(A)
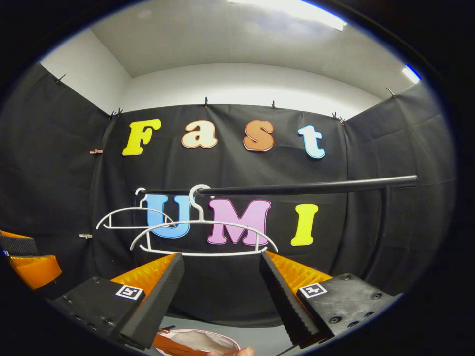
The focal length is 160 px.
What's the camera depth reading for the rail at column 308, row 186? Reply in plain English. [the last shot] The z-distance from the camera to the rail at column 308, row 186 is 23.2 centimetres.
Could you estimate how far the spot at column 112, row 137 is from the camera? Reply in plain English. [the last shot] The distance from the camera to the spot at column 112, row 137 is 89.5 centimetres.
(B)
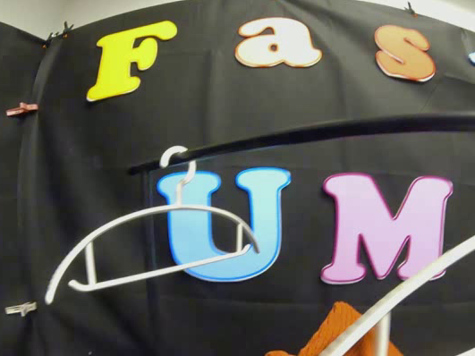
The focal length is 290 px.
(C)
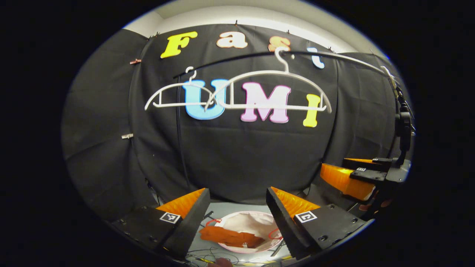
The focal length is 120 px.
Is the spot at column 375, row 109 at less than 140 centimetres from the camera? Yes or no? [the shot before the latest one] yes
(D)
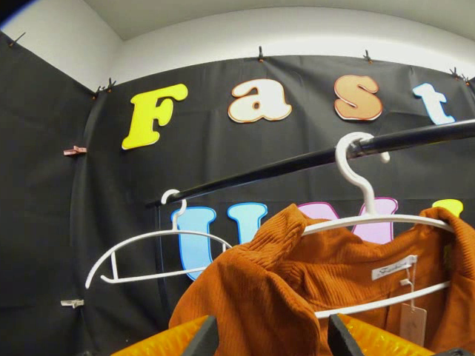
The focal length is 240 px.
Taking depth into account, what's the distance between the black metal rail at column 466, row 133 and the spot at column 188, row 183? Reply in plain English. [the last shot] A string stretched from the black metal rail at column 466, row 133 to the spot at column 188, row 183 would measure 79.1 centimetres.
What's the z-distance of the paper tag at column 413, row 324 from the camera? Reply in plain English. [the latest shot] From the lens, the paper tag at column 413, row 324 is about 15.4 centimetres away.
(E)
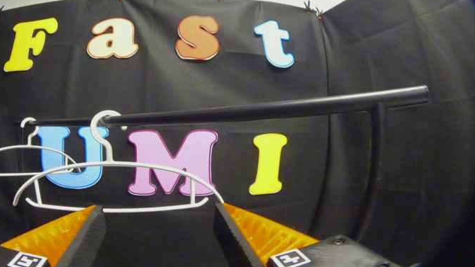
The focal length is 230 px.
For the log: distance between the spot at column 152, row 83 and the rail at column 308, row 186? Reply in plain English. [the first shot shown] The direct distance between the spot at column 152, row 83 and the rail at column 308, row 186 works out to 172.9 centimetres.
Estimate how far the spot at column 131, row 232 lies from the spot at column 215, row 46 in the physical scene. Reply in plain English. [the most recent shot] A straight line from the spot at column 215, row 46 to the spot at column 131, row 232 would be 103.4 centimetres long.
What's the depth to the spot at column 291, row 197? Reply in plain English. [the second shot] Measured from the camera, the spot at column 291, row 197 is 67.5 centimetres away.
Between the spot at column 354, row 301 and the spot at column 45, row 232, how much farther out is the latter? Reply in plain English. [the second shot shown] The depth gap between the spot at column 354, row 301 and the farther spot at column 45, row 232 is 10.6 centimetres.
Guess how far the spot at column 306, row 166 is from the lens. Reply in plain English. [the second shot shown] Relative to the camera, the spot at column 306, row 166 sits at a depth of 68.7 centimetres.
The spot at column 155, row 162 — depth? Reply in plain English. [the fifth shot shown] Measured from the camera, the spot at column 155, row 162 is 83.8 centimetres away.
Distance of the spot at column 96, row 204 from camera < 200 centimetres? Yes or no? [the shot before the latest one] yes
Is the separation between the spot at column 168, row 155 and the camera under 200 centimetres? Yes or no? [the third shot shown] yes
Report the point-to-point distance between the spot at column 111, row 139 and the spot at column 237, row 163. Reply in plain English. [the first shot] The distance from the spot at column 111, row 139 to the spot at column 237, row 163 is 98.3 centimetres.
